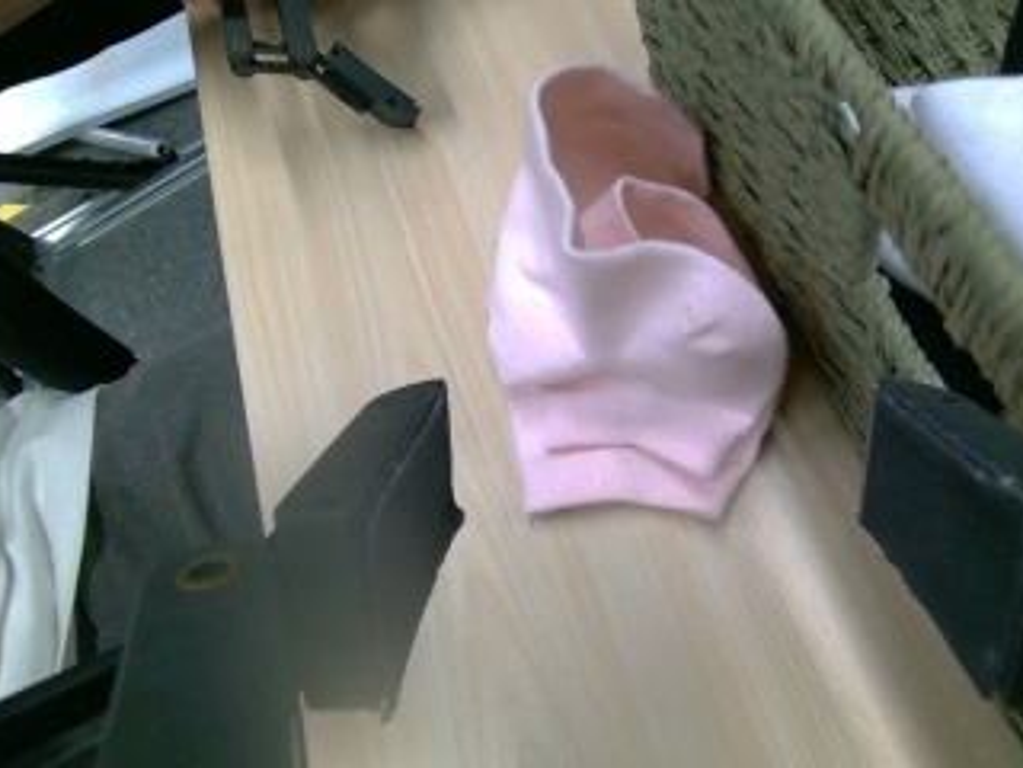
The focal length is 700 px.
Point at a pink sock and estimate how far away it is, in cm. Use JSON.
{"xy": [637, 337], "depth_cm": 18.4}
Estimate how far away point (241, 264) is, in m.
0.294
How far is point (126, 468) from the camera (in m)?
0.353
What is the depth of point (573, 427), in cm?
21.9
